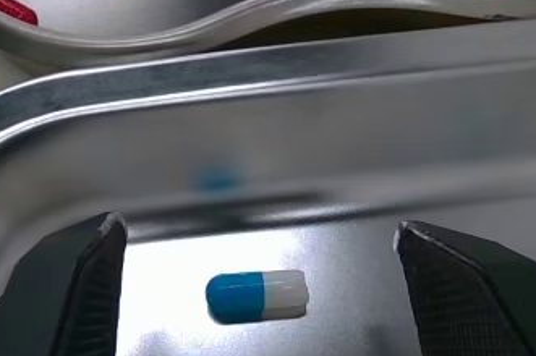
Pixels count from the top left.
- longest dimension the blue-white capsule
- 2.1 cm.
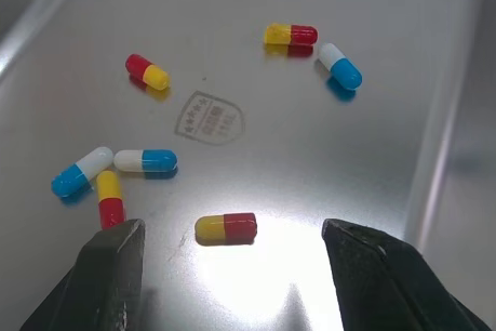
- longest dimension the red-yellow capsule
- 1.8 cm.
